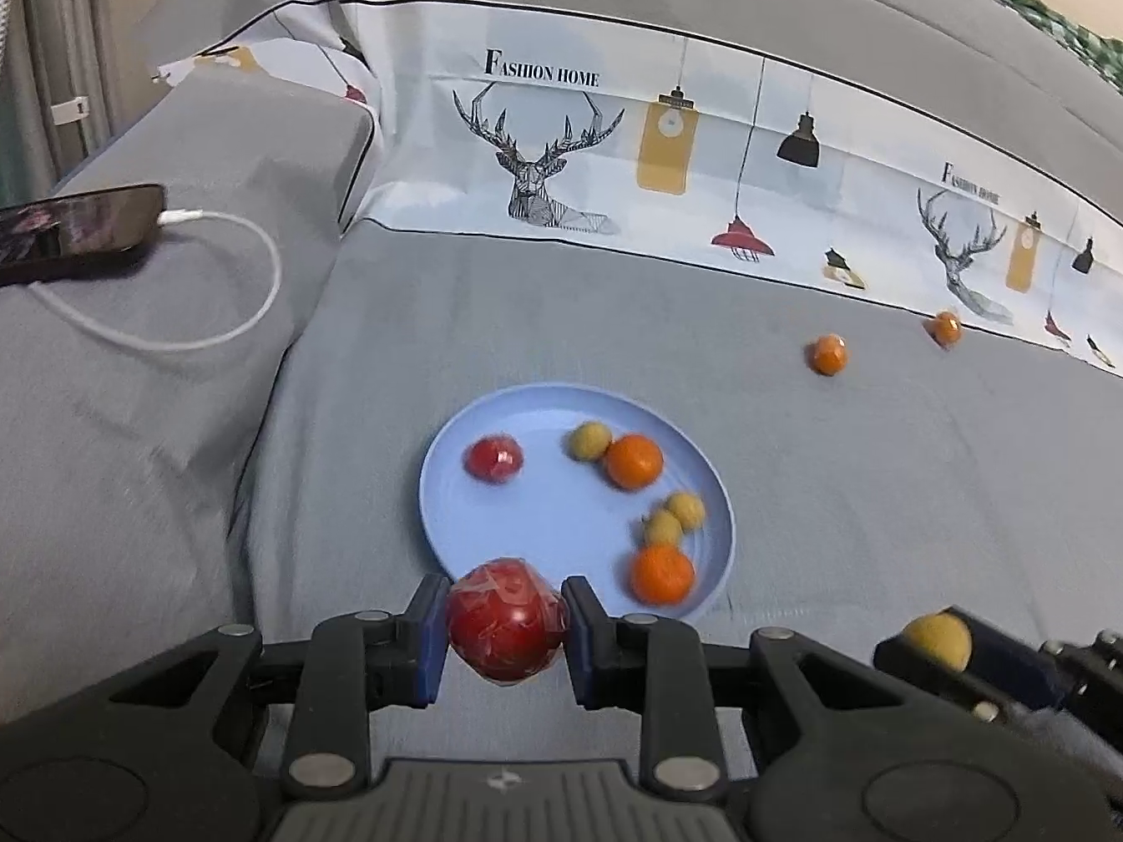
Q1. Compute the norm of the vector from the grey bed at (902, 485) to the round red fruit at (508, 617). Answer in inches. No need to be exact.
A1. 18

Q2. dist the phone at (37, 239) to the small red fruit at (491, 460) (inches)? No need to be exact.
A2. 12

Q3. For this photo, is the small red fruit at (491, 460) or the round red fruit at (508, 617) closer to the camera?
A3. round red fruit

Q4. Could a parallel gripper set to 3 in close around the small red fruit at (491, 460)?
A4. Yep

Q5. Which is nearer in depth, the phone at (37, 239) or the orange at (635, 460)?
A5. phone

